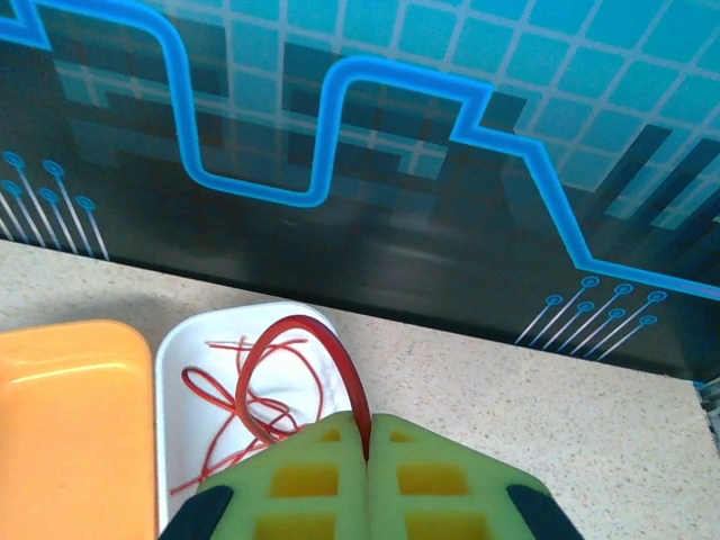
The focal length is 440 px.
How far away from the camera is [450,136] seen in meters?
0.34

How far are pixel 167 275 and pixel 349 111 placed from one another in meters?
0.30

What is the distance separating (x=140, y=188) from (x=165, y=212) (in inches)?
1.29

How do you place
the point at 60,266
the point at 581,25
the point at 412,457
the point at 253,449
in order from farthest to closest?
the point at 60,266 → the point at 253,449 → the point at 581,25 → the point at 412,457

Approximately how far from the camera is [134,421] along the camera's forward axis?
15.87 inches

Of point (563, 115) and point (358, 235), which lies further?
point (358, 235)

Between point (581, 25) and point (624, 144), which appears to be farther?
point (624, 144)

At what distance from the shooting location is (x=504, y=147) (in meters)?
0.34

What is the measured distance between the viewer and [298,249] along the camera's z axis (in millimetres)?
461

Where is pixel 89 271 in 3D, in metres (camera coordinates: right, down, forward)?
(-0.307, -0.003, 0.493)

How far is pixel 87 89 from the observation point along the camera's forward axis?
345 mm

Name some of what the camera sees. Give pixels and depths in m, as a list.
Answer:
- white tray (171, 371): 0.396 m

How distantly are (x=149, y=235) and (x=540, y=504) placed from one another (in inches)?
19.30

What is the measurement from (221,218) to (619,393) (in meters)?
0.49

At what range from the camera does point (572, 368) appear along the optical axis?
0.53 m

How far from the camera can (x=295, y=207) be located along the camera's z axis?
1.364ft

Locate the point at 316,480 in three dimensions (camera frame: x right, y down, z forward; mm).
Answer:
(-7, 34, 72)

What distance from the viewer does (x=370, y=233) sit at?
0.43m
